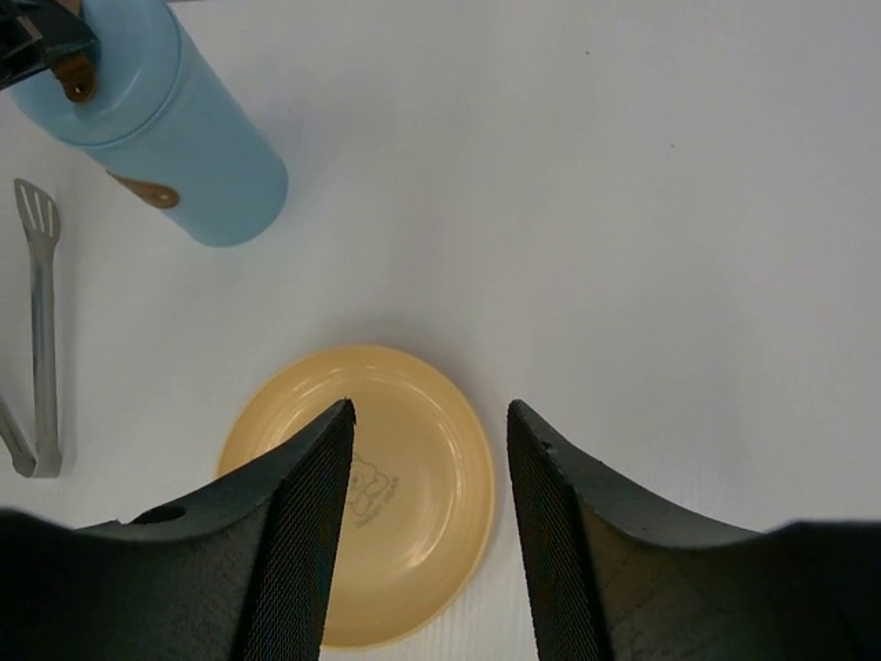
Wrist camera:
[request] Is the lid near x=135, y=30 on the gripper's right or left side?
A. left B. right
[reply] A
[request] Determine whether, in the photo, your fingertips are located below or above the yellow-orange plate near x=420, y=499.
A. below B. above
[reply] B
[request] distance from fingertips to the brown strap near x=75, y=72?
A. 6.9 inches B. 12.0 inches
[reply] B
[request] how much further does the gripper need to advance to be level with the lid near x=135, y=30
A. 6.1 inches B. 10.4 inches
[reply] B
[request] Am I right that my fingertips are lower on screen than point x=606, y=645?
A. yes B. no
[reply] B
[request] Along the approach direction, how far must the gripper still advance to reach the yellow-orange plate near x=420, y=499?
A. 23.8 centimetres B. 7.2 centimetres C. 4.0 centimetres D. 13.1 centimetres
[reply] B
